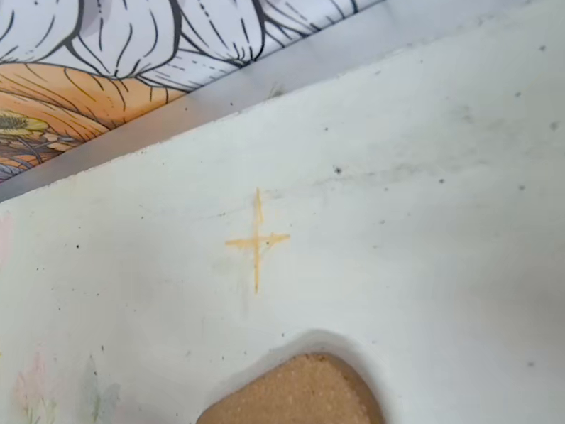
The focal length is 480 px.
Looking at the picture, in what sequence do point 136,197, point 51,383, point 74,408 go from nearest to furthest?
1. point 136,197
2. point 74,408
3. point 51,383

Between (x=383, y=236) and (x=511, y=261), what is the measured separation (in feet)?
0.119

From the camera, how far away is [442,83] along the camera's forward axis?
13.6cm

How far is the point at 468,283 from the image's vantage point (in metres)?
0.125

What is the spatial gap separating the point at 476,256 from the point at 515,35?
2.07 inches

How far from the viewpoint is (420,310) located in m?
0.133

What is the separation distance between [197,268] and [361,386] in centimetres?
9.2

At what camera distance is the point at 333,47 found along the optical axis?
0.184m

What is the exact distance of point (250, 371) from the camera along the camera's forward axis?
0.177 meters

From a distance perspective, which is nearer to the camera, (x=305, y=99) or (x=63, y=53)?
(x=305, y=99)

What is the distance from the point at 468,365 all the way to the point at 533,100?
63 mm

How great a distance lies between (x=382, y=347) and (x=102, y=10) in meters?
0.152

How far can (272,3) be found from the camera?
0.178 metres

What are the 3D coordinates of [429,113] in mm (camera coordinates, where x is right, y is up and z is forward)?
(41, 25, 138)

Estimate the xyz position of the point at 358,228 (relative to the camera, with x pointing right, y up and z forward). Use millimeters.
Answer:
(23, -5, 150)

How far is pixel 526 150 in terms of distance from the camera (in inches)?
4.67

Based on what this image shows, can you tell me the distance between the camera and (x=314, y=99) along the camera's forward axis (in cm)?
16.8

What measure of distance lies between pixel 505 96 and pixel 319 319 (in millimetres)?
82

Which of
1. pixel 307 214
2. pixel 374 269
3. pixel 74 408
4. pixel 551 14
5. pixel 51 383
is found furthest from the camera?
pixel 51 383

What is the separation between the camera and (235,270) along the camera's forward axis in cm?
18.9

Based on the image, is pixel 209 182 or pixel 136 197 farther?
pixel 136 197

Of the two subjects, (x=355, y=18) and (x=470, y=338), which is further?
(x=355, y=18)

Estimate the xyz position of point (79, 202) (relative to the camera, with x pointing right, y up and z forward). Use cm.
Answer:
(-13.0, 0.5, 29.9)
